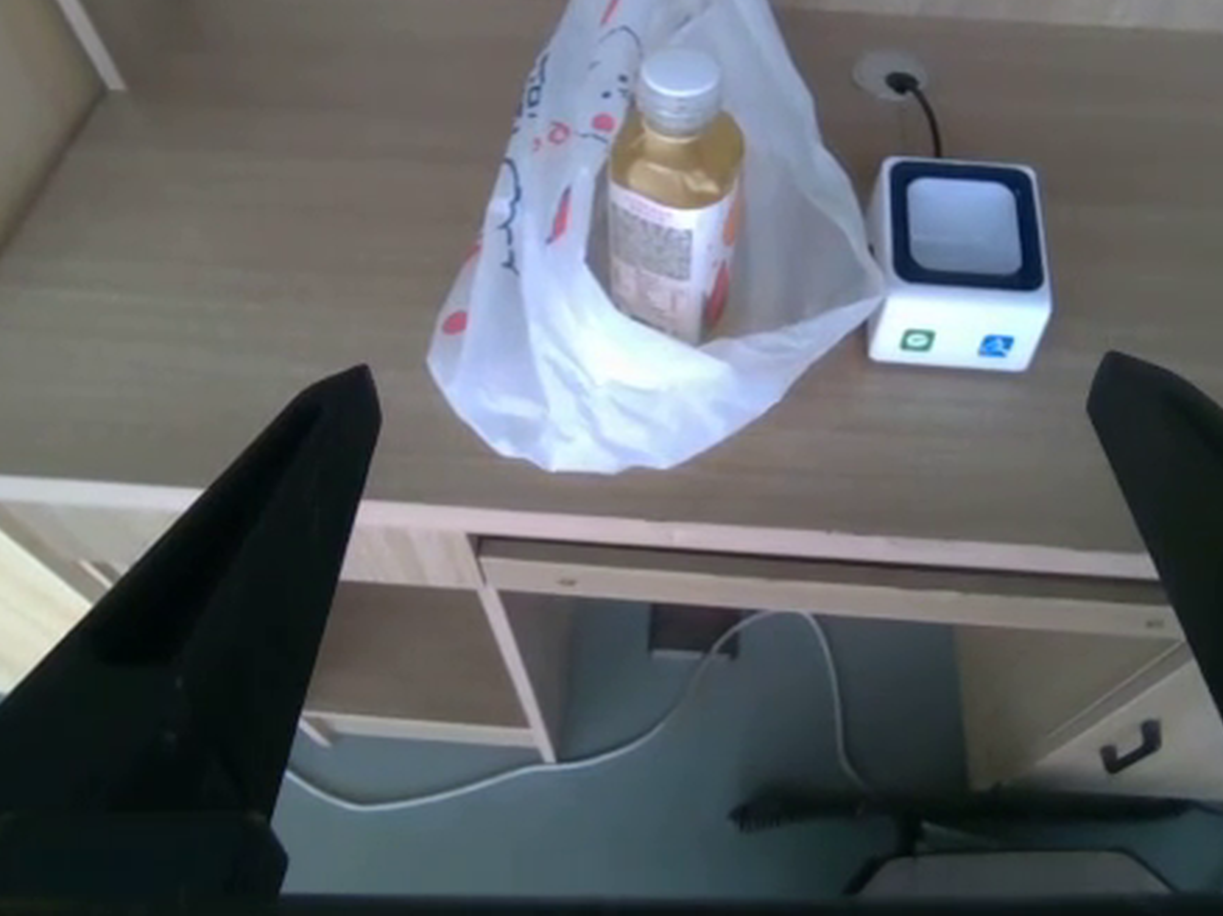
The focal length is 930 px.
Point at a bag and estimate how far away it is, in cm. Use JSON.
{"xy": [562, 370], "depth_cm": 44.2}
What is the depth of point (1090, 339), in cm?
55.8
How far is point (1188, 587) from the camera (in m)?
0.10
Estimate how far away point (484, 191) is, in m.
0.63
